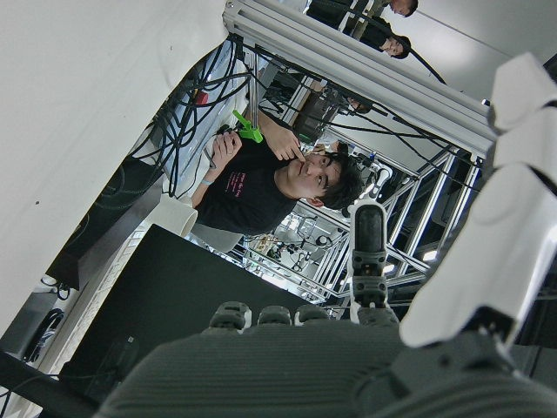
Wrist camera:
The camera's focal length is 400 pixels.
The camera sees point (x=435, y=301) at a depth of 82 mm.
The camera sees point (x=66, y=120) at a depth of 373 mm.
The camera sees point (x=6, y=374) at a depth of 520 mm.
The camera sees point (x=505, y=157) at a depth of 83 mm.
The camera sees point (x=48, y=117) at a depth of 348 mm.
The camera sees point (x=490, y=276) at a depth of 75 mm.
